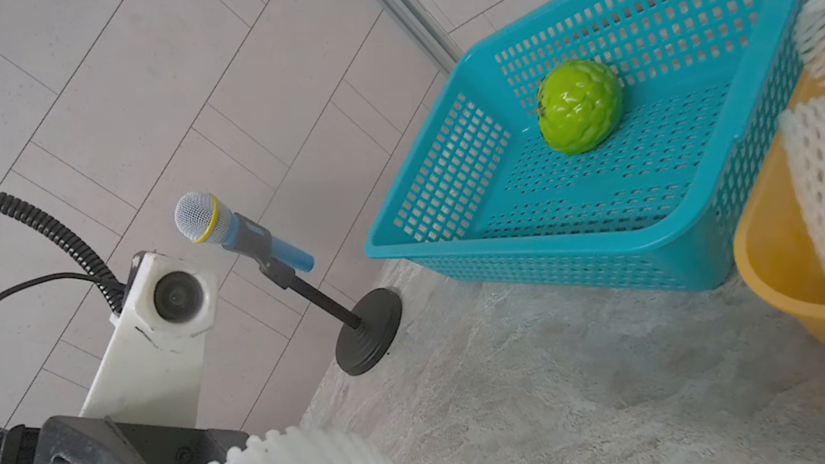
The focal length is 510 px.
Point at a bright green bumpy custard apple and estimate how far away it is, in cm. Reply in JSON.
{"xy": [578, 95], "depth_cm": 45.4}
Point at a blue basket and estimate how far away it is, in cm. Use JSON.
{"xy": [497, 208], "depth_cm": 57.5}
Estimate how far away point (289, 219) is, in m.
0.736
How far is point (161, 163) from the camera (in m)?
0.655
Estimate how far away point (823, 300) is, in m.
0.273
